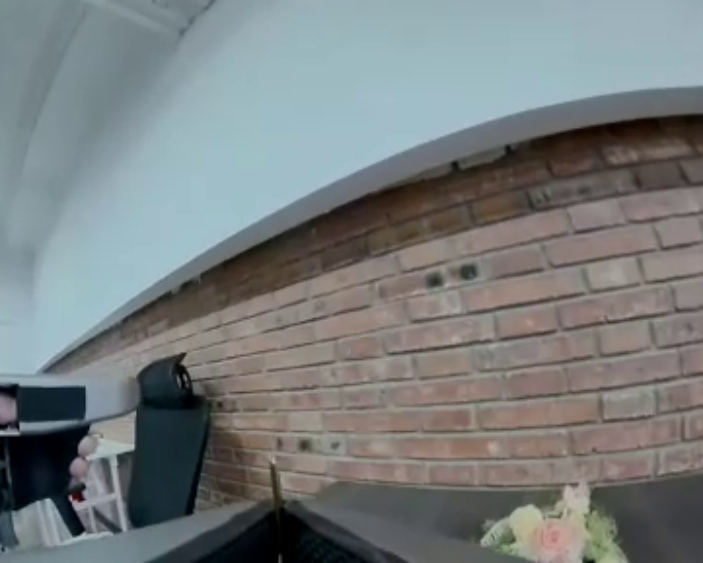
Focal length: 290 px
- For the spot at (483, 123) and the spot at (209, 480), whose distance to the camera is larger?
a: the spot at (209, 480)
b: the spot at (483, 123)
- a
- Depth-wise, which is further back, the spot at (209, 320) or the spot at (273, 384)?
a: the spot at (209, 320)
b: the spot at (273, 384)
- a
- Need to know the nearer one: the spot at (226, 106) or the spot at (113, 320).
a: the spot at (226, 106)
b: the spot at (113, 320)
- a
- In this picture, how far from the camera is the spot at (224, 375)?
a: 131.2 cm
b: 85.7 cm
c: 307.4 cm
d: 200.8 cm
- b
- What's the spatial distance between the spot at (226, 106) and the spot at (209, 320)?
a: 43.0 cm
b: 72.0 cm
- b
